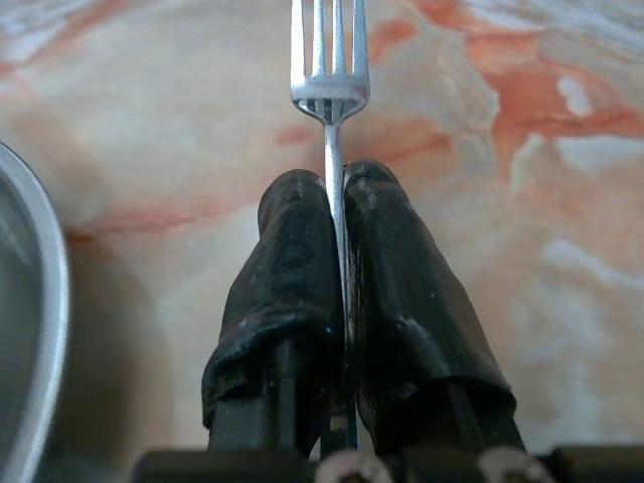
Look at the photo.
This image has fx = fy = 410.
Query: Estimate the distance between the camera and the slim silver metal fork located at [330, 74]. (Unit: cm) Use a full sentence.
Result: From the lens, the slim silver metal fork located at [330, 74] is about 13.1 centimetres away.
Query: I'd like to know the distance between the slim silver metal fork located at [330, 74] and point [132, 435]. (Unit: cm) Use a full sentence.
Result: Going straight from the slim silver metal fork located at [330, 74] to point [132, 435] covers 11.7 centimetres.
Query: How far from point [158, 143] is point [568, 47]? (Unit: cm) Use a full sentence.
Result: In the real scene, point [568, 47] and point [158, 143] are separated by 19.3 centimetres, point to point.
